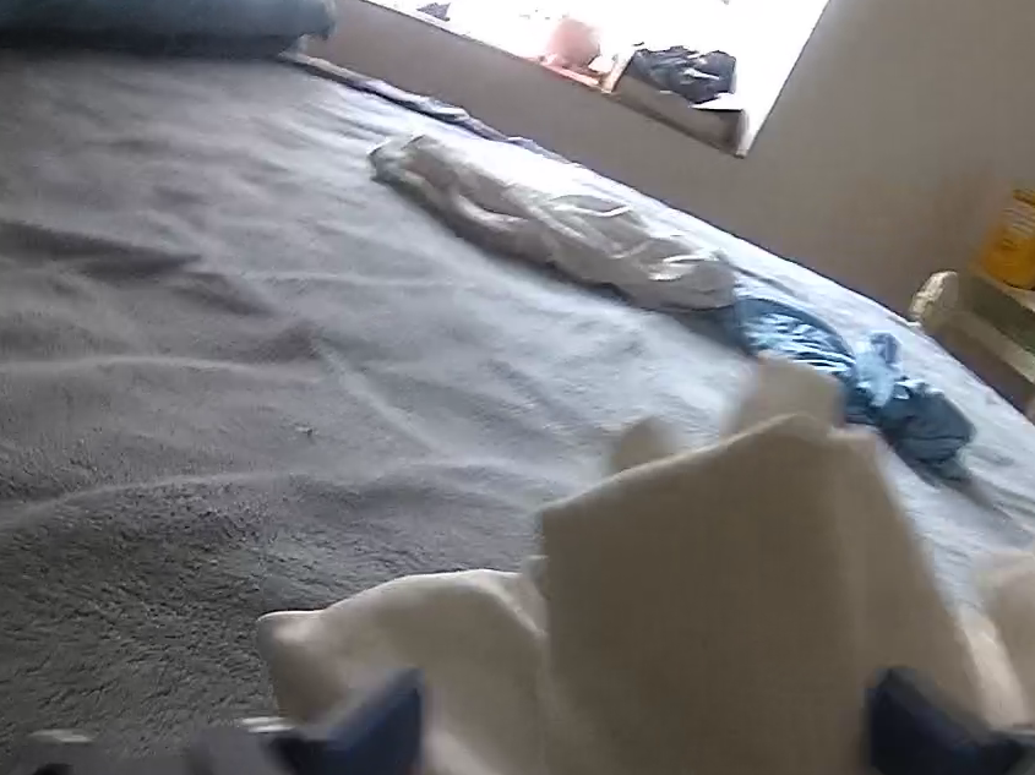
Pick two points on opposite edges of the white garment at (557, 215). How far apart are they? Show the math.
Actual span ≈ 37.0 cm
Endpoints: (377, 147), (733, 282)
Span in pixels = √((733 - 377)² + (282 - 147)²) = 381 px
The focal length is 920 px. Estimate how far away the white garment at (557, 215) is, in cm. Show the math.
Distance = focal length · actual span / span in pixels = 920 · 37.0 / 381 = 89.3 cm
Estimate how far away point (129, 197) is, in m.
0.51
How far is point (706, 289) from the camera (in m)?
0.86
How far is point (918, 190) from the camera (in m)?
2.36
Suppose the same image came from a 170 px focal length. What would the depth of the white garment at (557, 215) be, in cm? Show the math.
Distance = focal length · actual span / span in pixels = 170 · 37.0 / 381 = 16.5 cm
